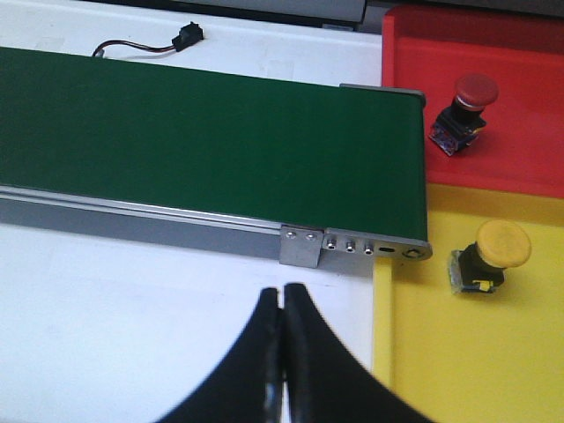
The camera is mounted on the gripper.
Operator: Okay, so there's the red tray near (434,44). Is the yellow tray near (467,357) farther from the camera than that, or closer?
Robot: closer
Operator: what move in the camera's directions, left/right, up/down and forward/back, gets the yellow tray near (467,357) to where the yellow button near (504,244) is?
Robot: right 0.015 m, up 0.091 m, back 0.027 m
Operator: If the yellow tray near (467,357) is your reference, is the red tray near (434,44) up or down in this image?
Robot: up
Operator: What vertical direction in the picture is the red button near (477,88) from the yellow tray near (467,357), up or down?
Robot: up
